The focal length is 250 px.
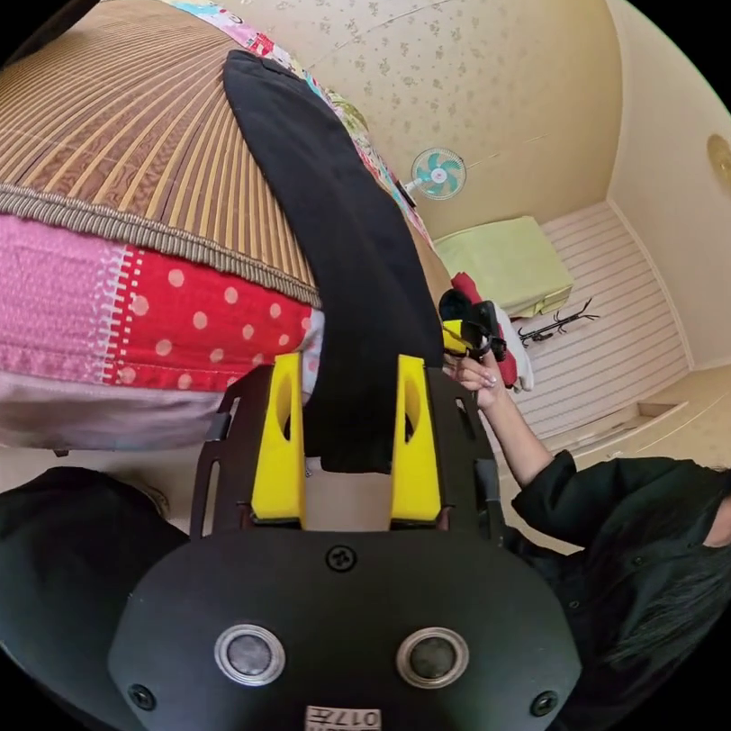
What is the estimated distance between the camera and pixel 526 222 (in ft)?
7.266

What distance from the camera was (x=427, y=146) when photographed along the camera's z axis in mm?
1437

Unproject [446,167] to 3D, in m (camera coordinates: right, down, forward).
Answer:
(0.565, -1.340, 1.387)

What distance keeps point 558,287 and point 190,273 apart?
2.832 meters

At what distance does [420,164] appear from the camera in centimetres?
140.8

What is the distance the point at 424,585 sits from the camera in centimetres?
4.2

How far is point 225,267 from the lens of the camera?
11.6 cm

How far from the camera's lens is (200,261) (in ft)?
0.343

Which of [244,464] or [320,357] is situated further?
[320,357]

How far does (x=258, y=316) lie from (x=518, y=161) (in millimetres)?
2672

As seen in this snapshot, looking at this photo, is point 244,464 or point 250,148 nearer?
point 244,464

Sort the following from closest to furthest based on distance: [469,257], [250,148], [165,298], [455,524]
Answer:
[455,524] → [165,298] → [250,148] → [469,257]

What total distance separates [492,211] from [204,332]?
9.716ft

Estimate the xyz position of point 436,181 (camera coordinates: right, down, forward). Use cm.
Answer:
(50.6, -127.6, 147.3)

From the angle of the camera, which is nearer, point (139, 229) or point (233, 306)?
point (139, 229)

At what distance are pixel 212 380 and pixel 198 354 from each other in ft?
0.058

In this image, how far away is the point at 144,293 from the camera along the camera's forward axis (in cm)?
8.4

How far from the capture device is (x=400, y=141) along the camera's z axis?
4.531 feet

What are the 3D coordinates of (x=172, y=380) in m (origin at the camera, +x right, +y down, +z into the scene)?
(-0.097, 0.008, 0.106)

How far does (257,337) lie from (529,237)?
3.034 meters

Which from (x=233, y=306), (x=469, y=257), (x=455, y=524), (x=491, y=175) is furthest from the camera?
(x=469, y=257)

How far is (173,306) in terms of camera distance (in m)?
0.097
